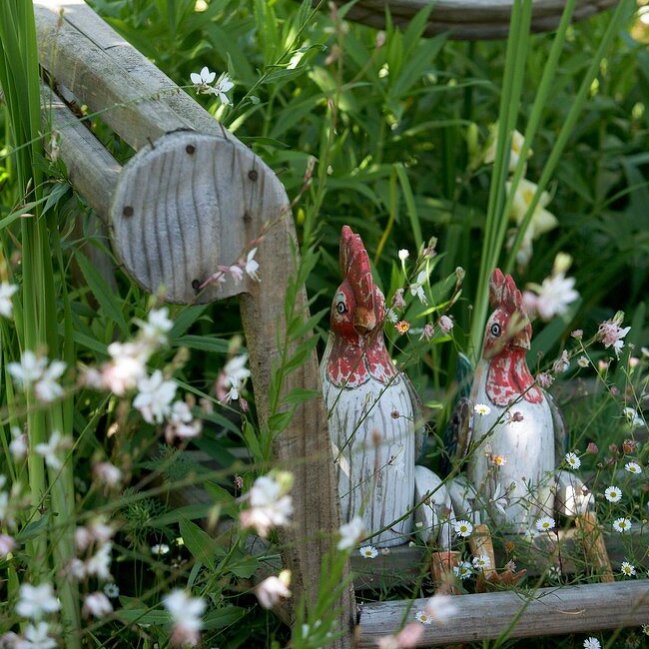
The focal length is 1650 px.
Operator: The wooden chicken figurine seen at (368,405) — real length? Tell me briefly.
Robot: Best guess, 0.29 m.
